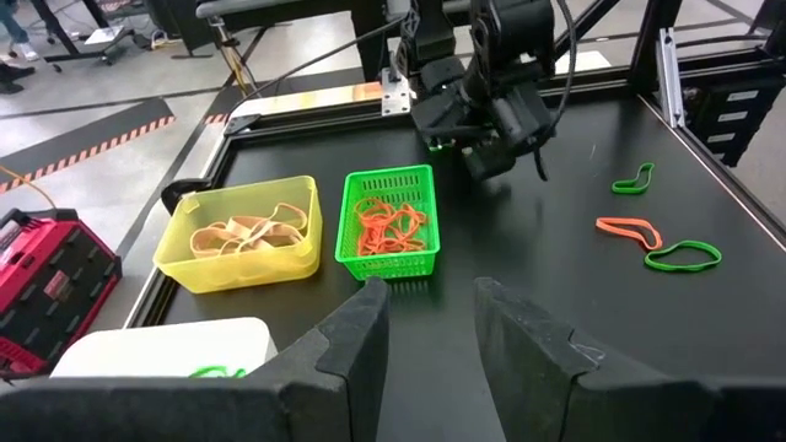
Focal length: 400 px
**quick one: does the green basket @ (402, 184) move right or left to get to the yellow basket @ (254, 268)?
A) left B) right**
A) left

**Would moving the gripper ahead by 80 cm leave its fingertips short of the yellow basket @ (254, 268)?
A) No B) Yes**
A) No

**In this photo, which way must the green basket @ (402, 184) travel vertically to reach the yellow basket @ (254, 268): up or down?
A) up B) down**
B) down

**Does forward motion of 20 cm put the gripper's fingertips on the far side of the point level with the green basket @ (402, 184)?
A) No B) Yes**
A) No

